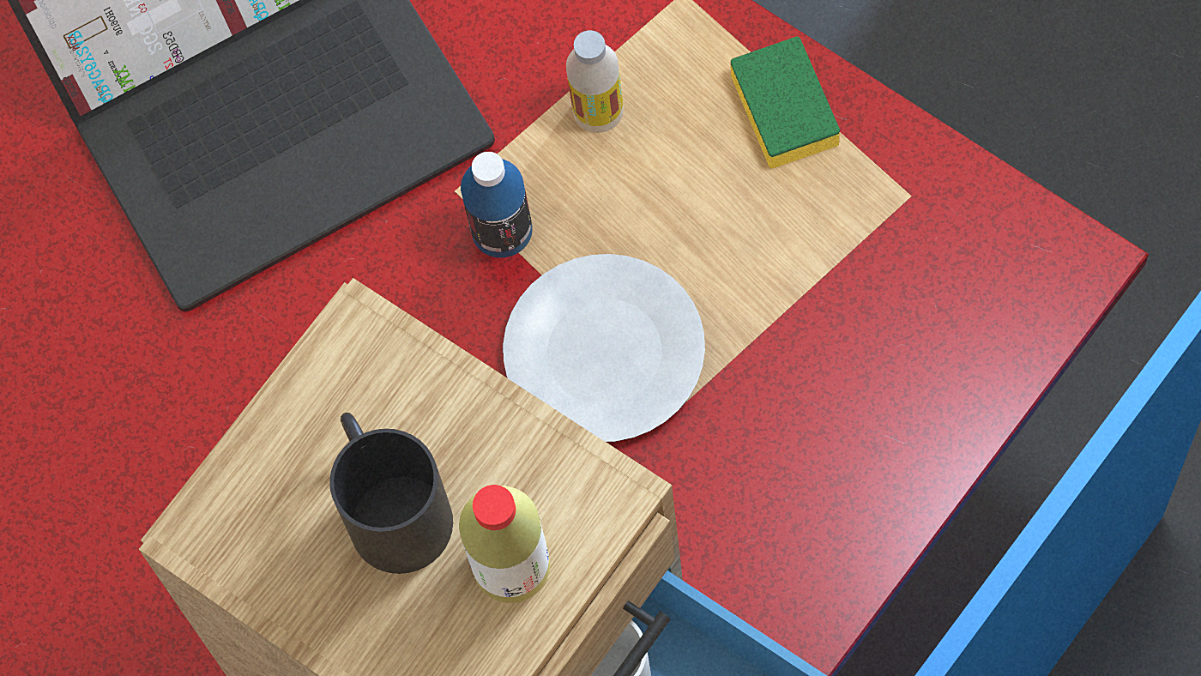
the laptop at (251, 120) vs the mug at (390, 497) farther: the laptop
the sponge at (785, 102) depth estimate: 2.78 meters
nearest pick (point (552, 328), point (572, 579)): point (572, 579)
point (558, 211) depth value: 2.79 meters
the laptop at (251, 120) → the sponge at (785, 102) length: 0.53 meters
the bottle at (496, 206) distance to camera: 2.68 meters
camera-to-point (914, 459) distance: 2.67 meters
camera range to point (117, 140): 2.84 meters
